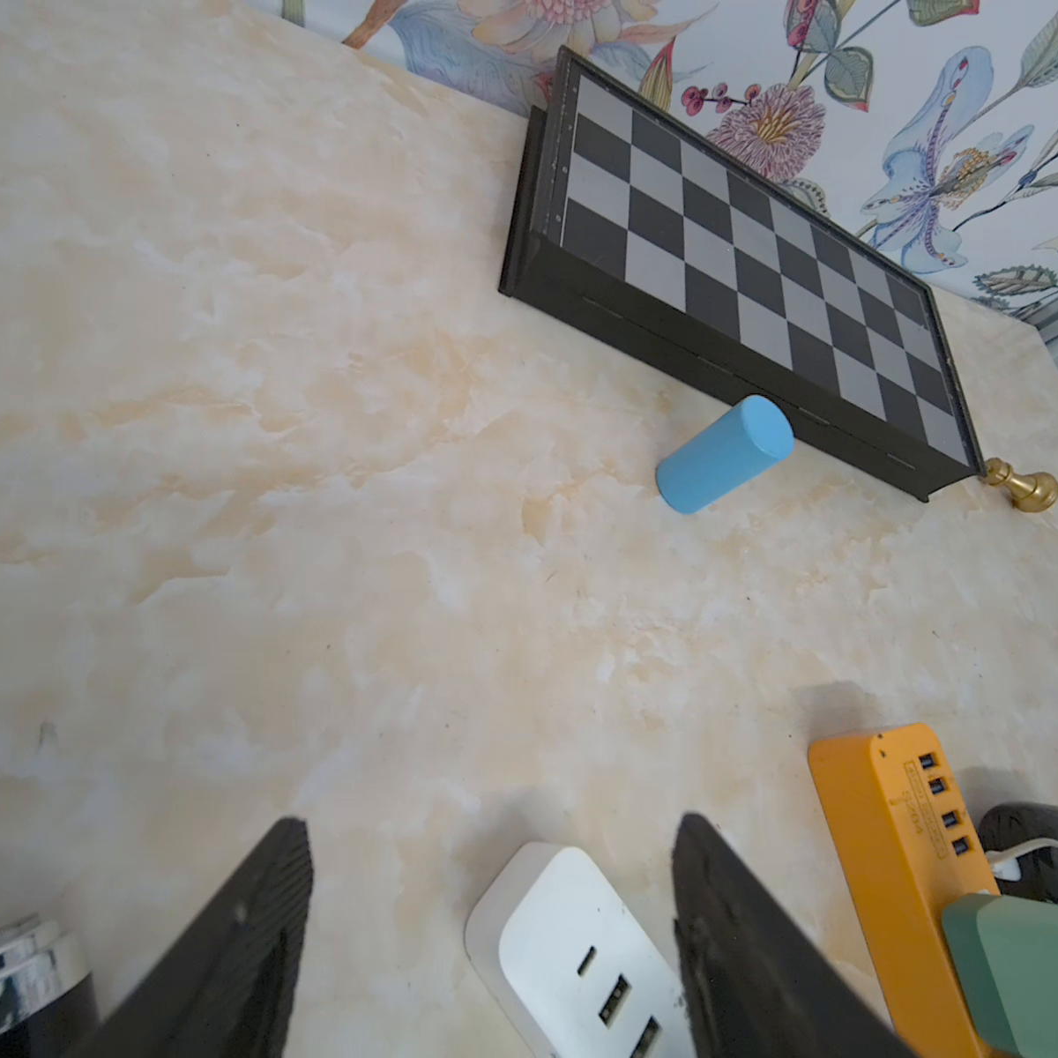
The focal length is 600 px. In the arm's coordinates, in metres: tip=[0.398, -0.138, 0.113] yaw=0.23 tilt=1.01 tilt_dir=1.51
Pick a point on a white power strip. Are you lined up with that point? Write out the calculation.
White power strip: pixel (583, 982)
Where the gripper would land, going straight down: (353, 850)
Gap right in the picture ≈ 0.063 m
Gap up in the picture ≈ -0.032 m
Picture right, in the arm's axes = (cos(yaw), sin(yaw)) = (cos(0.23), sin(0.23)) = (0.974, 0.228)
Picture up, in the arm's axes = (-sin(yaw), cos(yaw)) = (-0.228, 0.974)
Move = gap right · picture right + gap up · picture up = 0.063 · (0.974, 0.228) + (-0.032) · (-0.228, 0.974) = (0.069, -0.017) m
Goal = tip + move = (0.398, -0.138) + (0.069, -0.017) = (0.467, -0.155) m
Length of the move = √(0.069² + (-0.017)²) = 0.071 m
Lined up (within 0.02 m)? 0.071 ≥ 0.02, so no
